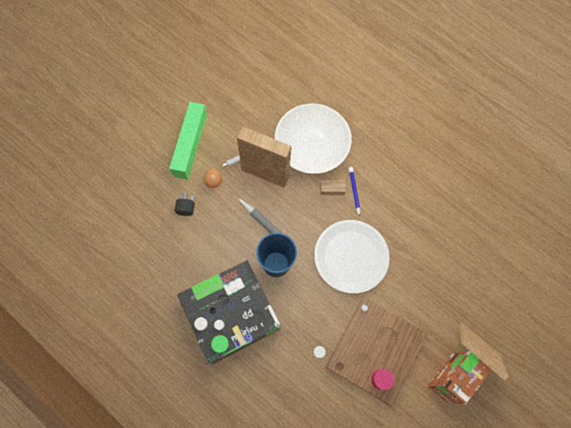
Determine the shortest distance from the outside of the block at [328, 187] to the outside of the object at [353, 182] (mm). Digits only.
14
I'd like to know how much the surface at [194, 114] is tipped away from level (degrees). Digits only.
0
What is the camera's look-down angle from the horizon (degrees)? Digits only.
72
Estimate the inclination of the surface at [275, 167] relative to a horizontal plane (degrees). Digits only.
90
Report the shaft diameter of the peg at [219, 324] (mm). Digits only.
17
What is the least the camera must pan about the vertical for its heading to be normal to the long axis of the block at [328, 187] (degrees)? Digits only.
0
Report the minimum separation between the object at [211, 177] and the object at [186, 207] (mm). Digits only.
32
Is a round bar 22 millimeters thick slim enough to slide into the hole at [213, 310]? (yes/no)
no
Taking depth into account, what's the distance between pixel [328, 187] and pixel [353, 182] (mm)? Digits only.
59
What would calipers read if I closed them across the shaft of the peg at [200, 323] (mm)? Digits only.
22
